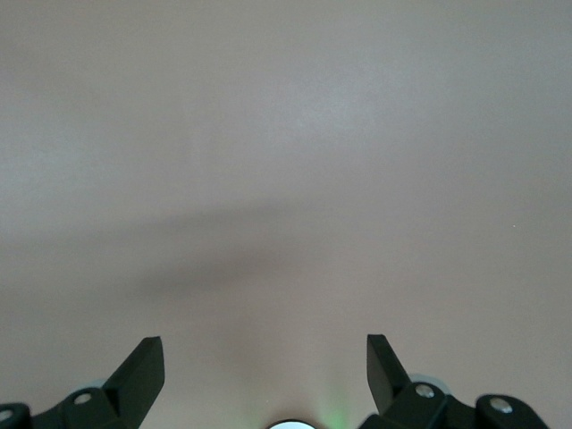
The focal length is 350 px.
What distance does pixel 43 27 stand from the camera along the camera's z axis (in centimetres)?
57.6

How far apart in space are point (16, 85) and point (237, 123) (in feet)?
1.267

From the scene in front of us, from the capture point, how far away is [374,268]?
65.1 cm

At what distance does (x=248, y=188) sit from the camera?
24.68 inches

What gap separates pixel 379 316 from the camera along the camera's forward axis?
0.670m

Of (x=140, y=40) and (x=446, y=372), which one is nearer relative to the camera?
(x=140, y=40)

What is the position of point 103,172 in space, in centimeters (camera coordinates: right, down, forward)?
(-33.4, -7.8, 62.1)

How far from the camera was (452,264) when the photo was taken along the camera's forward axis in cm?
64.8

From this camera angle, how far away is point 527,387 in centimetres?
69.7

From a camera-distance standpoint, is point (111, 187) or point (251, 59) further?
point (111, 187)

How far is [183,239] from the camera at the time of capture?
64.4cm

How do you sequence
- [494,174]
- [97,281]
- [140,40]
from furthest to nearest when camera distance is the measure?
1. [97,281]
2. [494,174]
3. [140,40]

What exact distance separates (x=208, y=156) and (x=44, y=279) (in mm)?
401

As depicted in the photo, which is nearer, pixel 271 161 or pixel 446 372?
pixel 271 161

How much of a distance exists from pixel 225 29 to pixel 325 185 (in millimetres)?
313

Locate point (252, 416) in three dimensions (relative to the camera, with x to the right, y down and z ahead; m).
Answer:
(-0.075, 0.417, 0.715)

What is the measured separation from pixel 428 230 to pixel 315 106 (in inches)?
11.95

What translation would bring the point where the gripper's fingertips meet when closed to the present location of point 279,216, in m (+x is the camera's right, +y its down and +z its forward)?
(-0.006, -0.058, 0.471)

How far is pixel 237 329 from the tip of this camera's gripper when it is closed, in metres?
0.546

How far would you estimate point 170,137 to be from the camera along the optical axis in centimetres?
60.9

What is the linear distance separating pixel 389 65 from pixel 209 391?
0.708m

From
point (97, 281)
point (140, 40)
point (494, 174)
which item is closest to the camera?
point (140, 40)

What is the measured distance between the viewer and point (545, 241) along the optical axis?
2.097ft

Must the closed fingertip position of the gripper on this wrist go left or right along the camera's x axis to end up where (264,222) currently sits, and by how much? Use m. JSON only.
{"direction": "left", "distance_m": 0.034}

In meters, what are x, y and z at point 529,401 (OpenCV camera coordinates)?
(0.495, 0.382, 0.704)

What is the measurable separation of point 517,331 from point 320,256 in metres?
0.418

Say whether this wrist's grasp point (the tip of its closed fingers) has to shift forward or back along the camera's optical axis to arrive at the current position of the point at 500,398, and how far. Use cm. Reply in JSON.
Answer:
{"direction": "back", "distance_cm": 6.4}
